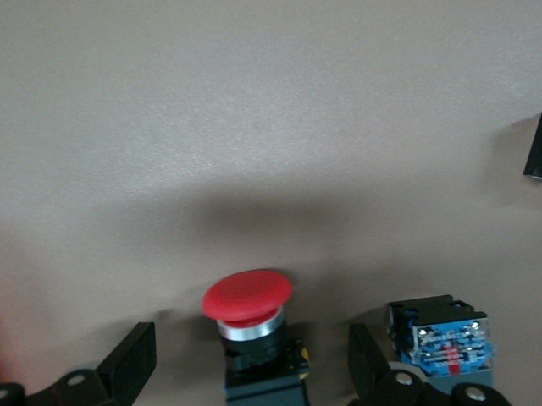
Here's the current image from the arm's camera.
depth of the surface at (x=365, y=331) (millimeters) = 138
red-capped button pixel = (x=247, y=300)
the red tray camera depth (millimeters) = can't see any red tray
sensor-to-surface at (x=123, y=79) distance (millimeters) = 148
